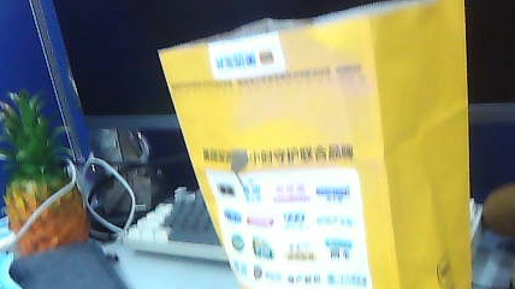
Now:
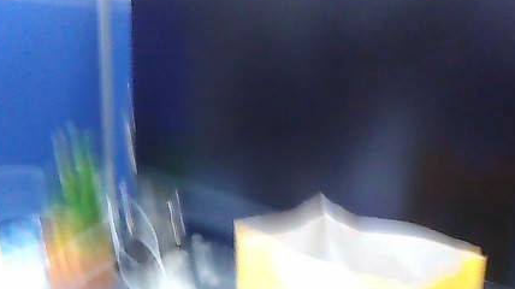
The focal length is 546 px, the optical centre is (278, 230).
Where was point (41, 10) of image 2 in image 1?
out of view
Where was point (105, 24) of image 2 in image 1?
out of view
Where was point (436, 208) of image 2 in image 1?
hidden
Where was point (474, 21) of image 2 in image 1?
out of view
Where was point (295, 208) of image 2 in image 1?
hidden
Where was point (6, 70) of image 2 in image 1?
out of view
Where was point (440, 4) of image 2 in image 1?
out of view
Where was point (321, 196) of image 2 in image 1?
hidden
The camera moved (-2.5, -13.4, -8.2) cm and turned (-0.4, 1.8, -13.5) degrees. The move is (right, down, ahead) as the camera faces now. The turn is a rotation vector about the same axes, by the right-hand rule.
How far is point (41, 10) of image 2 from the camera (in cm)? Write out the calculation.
Same point in image 1: out of view, so can't triangulate
Depth ≈ 85.6 cm
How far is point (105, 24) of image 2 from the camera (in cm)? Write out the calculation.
Same point in image 1: out of view, so can't triangulate
Depth ≈ 94.8 cm
